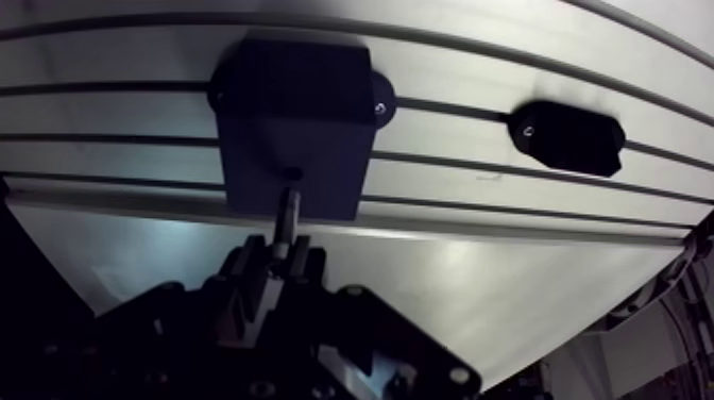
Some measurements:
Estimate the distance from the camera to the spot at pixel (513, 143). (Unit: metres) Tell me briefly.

Approximately 0.269 meters.

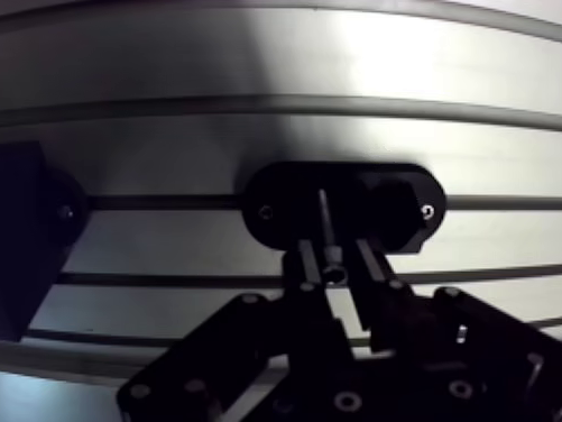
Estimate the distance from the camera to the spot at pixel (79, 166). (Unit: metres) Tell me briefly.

Approximately 0.201 meters.

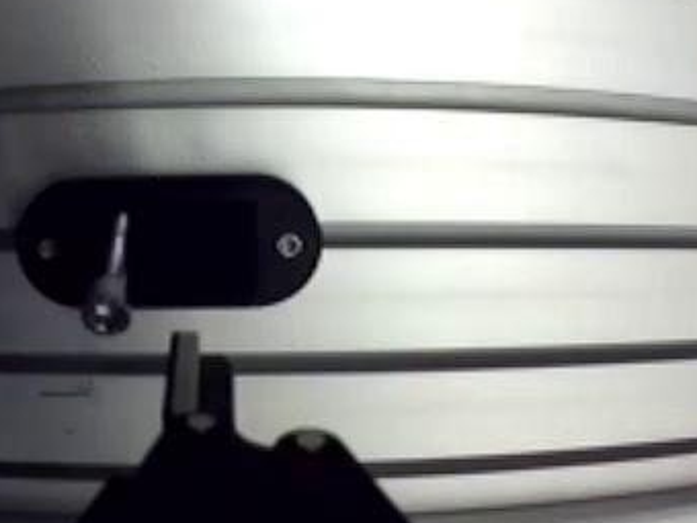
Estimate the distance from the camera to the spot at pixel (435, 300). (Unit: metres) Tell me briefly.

Approximately 0.290 meters.

